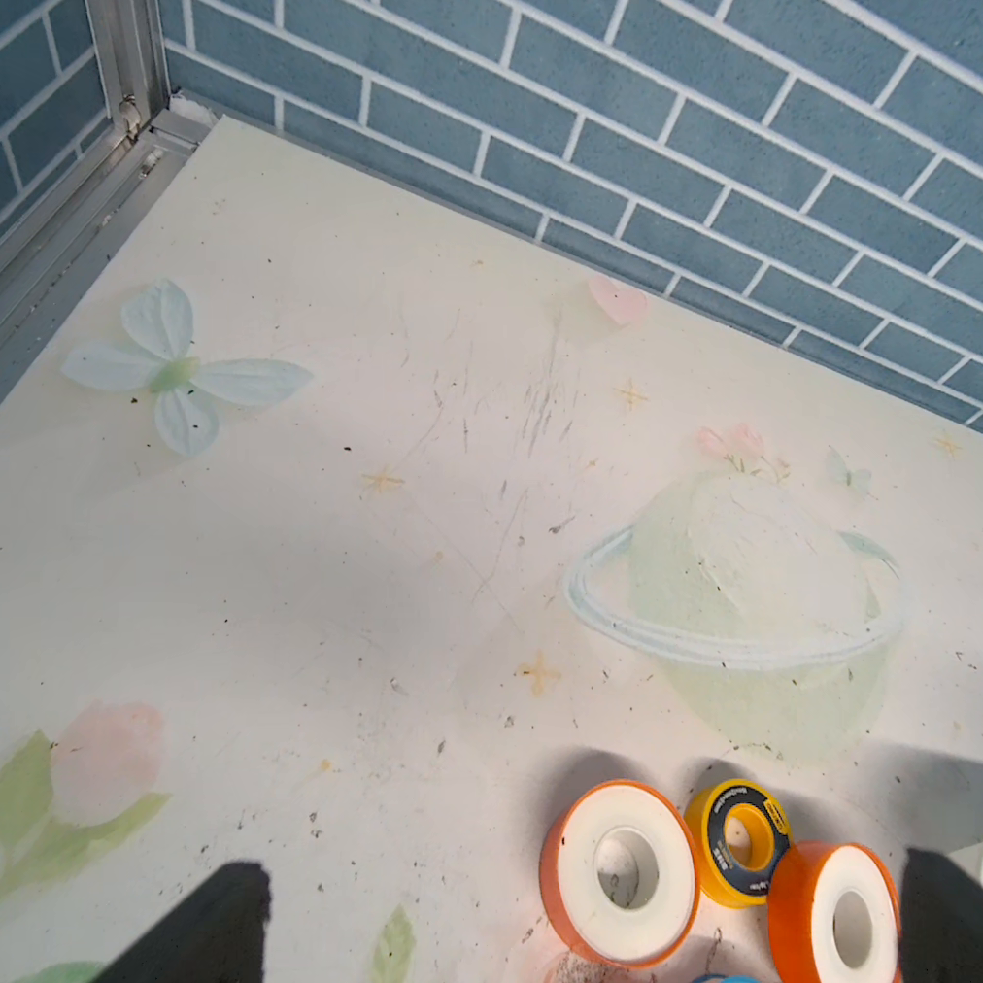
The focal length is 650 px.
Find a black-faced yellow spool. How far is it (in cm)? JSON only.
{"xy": [732, 816], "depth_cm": 35.2}
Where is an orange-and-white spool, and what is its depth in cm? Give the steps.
Location: (616, 849)
Opposite edges: (541, 890), (693, 862)
Size in pixels = √((693 − 541)² + (890 − 862)²) = 155 px
Actual size ≈ 7.5 cm
Depth = focal length × actual size / size in pixels = 650 × 7.5 / 155 = 31.5 cm
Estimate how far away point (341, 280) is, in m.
0.441
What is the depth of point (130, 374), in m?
0.356
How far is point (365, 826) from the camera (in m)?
0.291
